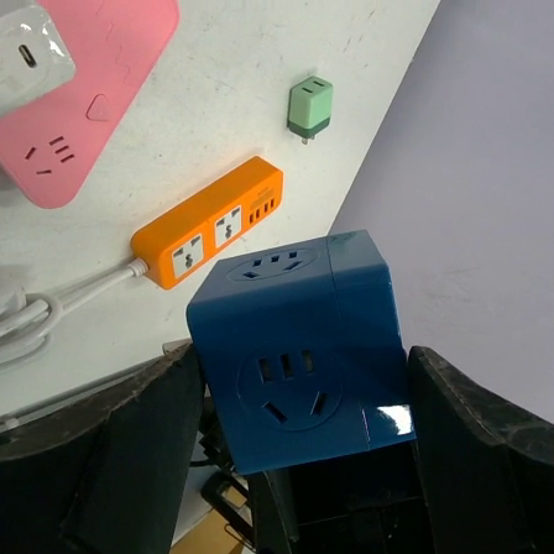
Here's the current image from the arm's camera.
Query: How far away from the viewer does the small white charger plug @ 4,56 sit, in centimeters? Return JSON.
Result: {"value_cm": 15.8}
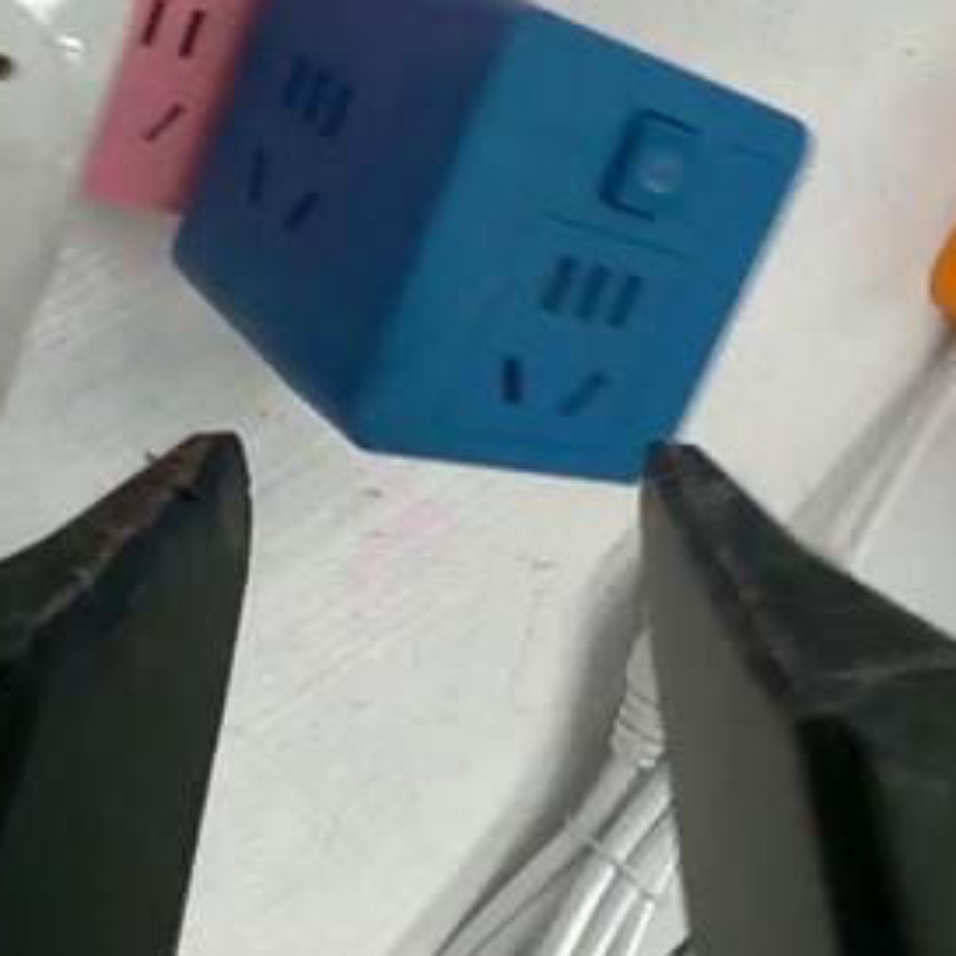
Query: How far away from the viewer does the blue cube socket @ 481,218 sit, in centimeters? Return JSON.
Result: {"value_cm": 16.7}
